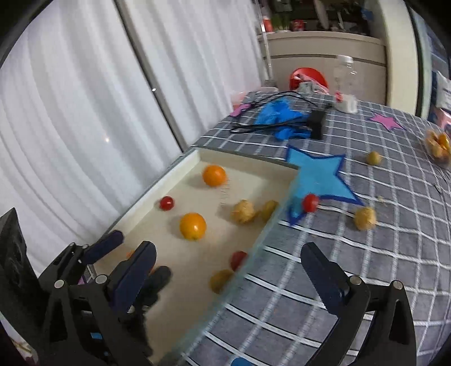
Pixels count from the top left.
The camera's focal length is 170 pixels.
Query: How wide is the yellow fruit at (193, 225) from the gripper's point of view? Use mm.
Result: ~33 mm
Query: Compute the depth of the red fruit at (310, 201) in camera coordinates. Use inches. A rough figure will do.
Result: ~7 in
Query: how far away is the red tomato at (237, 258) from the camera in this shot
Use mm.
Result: ~163 mm
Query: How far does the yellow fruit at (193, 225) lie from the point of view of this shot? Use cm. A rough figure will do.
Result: ~20 cm
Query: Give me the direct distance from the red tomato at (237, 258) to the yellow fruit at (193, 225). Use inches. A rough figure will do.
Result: ~3 in
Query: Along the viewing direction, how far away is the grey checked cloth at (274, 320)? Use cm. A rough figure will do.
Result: ~13 cm
